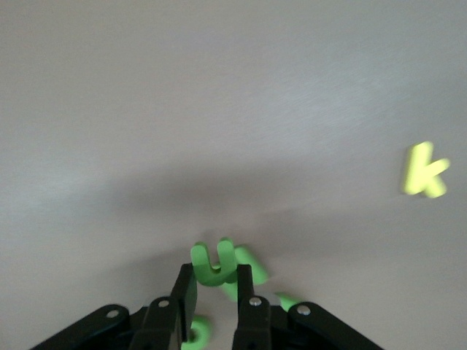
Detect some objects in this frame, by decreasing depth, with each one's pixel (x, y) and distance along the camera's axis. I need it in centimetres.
1. green foam letter: [201, 327]; 21.1 cm
2. yellow letter k: [422, 175]; 18.5 cm
3. green foam letter: [206, 273]; 14.6 cm

